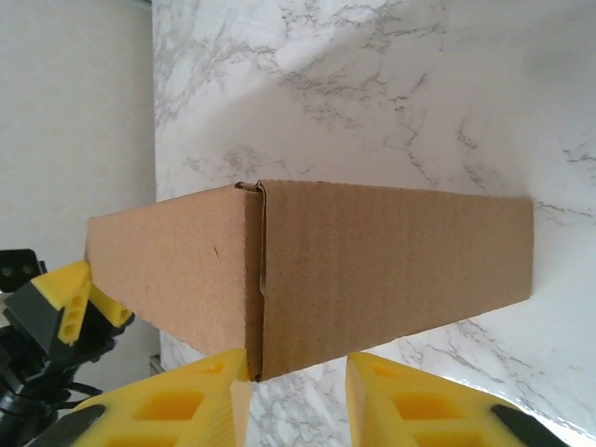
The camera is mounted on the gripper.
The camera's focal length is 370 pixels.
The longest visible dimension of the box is 0.204m.
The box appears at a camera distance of 0.093m.
